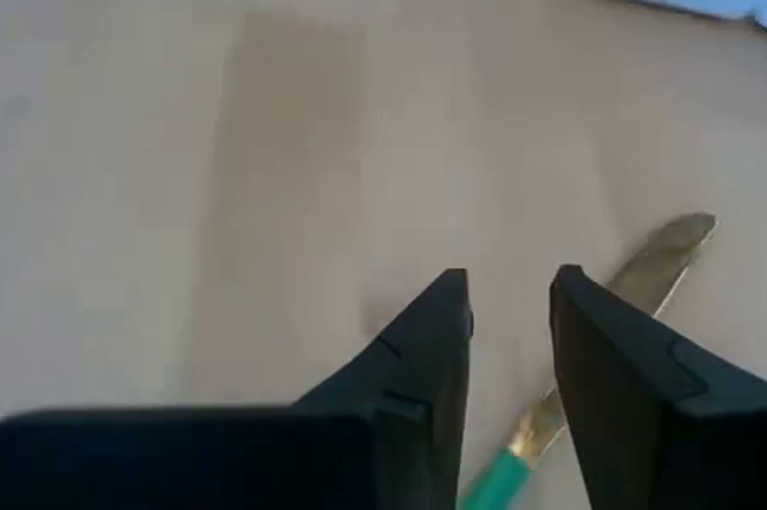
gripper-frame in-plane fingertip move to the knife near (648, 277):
right: 5.8 cm and down: 3.7 cm
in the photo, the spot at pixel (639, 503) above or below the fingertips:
below
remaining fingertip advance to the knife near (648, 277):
7.8 cm
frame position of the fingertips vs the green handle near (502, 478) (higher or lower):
higher
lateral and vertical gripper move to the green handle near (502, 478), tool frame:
right: 0.2 cm and down: 6.2 cm
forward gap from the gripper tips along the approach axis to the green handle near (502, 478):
1.3 cm
